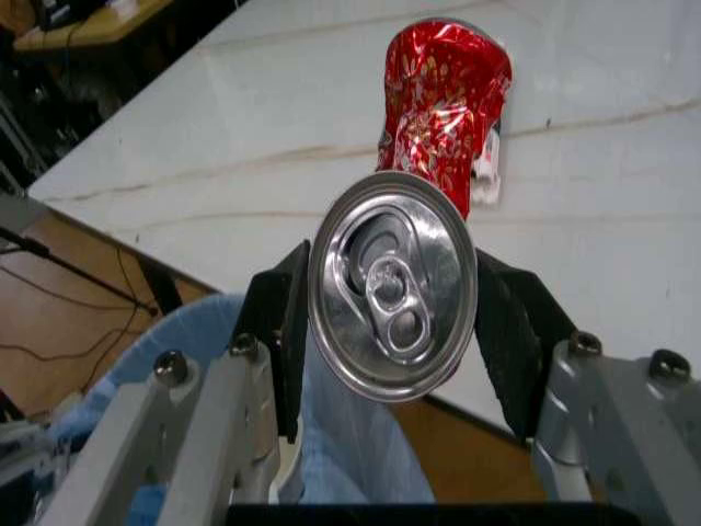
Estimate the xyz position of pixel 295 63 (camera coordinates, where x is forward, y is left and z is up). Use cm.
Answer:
(62.0, 9.5, 26.4)

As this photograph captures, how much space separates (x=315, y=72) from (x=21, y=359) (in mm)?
1822

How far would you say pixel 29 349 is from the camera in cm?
160.4

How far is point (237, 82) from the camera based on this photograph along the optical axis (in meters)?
0.642

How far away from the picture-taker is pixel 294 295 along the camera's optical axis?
4.13 inches

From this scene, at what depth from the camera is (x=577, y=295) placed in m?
0.251

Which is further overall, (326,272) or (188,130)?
(188,130)

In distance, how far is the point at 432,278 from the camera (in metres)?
0.119

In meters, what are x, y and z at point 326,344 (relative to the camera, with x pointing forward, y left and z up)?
(0.121, 0.008, -0.021)

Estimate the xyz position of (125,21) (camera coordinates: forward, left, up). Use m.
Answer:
(1.345, 0.863, 0.698)

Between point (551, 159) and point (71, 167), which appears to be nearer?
point (551, 159)

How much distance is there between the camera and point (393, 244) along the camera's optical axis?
0.121 meters

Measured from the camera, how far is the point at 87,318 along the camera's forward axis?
5.369 ft

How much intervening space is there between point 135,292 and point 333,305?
1845 millimetres

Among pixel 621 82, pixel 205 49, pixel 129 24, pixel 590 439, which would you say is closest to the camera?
pixel 590 439

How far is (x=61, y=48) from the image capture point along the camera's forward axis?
1.527m

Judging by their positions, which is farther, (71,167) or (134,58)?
(134,58)

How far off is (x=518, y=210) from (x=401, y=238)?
0.752ft

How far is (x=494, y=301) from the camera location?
0.111 metres

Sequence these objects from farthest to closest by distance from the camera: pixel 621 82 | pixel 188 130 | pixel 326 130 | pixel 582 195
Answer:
pixel 188 130 → pixel 326 130 → pixel 621 82 → pixel 582 195

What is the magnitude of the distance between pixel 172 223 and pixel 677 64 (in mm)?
575

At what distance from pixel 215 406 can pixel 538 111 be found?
1.331 feet
